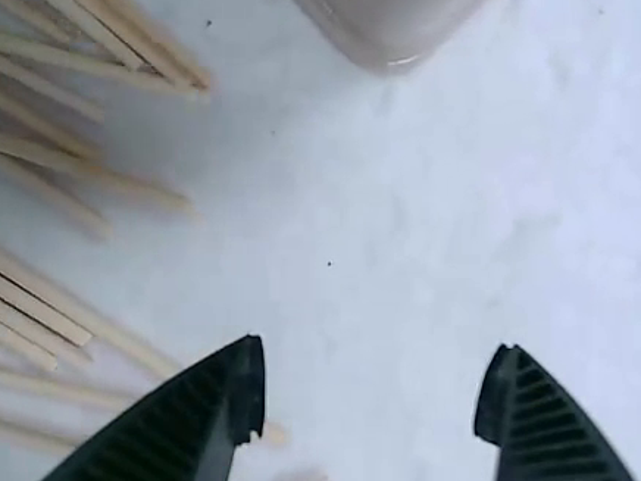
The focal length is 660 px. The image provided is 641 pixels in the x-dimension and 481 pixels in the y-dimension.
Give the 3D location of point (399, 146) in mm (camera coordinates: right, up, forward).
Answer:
(25, 30, 211)

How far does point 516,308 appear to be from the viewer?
21.4cm

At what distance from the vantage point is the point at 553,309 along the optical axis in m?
0.215

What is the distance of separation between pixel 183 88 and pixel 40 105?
0.141 feet

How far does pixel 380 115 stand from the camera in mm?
211

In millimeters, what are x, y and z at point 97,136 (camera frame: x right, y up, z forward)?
(-68, 32, 203)

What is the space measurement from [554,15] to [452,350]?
0.110m

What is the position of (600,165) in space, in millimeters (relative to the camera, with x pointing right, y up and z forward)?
(89, 24, 217)

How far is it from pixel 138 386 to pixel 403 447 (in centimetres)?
8.7

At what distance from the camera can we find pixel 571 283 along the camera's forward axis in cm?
21.6

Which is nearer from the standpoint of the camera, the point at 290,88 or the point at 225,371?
the point at 225,371

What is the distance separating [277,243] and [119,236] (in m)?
0.049

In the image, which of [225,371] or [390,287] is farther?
[390,287]

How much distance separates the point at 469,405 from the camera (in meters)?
0.213

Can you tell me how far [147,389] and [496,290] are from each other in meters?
0.115

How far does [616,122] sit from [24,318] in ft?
0.642

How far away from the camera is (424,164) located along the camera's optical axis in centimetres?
21.2

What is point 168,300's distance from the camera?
20.5 centimetres

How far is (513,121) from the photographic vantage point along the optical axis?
0.214 meters

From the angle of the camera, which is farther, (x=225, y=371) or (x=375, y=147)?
(x=375, y=147)

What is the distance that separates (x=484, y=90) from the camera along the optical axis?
0.701 feet
